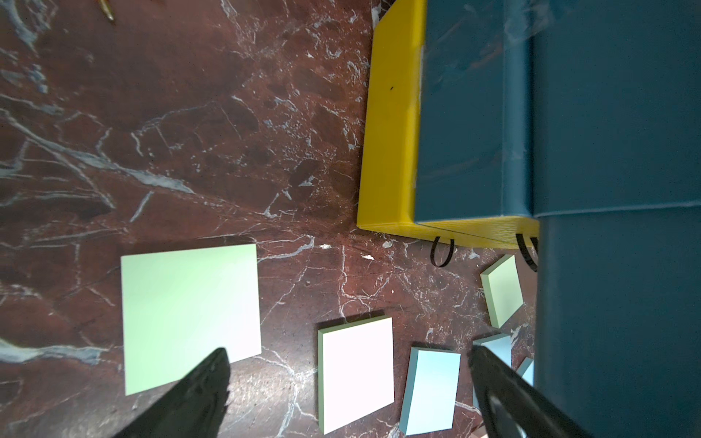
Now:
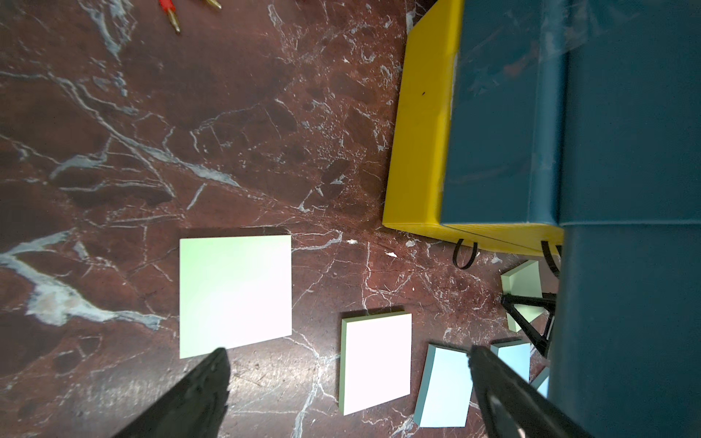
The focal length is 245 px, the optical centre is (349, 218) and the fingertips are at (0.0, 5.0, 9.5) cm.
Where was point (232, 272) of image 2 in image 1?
[187, 289]
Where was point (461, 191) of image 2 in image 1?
[434, 186]
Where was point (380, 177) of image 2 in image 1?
[352, 177]
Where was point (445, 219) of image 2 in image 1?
[419, 217]
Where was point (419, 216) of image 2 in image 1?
[393, 216]
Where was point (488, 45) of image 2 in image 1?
[452, 35]
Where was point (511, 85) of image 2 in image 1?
[477, 73]
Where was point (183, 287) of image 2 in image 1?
[127, 311]
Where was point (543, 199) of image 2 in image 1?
[516, 190]
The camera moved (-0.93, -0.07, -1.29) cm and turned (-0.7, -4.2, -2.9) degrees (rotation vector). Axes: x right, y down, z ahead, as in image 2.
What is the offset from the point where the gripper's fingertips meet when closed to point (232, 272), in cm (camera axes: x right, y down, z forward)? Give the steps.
In image 1: (187, 289)
Lens distortion: small
Without the rotation = (187, 289) rotated by (0.7, 4.2, 2.9) degrees = (209, 275)
Shift in x = 209 - 232 = -23 px
Pixels from centre = 209 - 349 = -140 px
Depth = (focal length * move right - pixels from centre * move ahead) / shift = (245 * (-0.93) - (-140) * (-1.29)) / (-23) = (-227.85 - 180.6) / (-23) = -408.45 / (-23) = 17.8 cm
Right of the camera: about -8.5 cm
Down from the camera: about 3.7 cm
Offset = (right, down, depth) - fingertips = (-8.5, 3.7, 17.8) - (0.0, 5.0, 9.5) = (-8.5, -1.3, 8.3) cm
Between the fingers? no
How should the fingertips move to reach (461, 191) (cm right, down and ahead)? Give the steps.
In image 1: (434, 186)
Lens distortion: small
Without the rotation = (434, 186) rotated by (0.7, 4.2, 2.9) degrees = (456, 187)
Shift in x = 456 - 461 = -5 px, too small to triangulate
Estimated depth: about 16.8 cm
Right of the camera: about 7.7 cm
Down from the camera: about -1.7 cm
Offset = (right, down, depth) - fingertips = (7.7, -1.7, 16.8) - (0.0, 5.0, 9.5) = (7.7, -6.7, 7.3) cm
Between the fingers? no
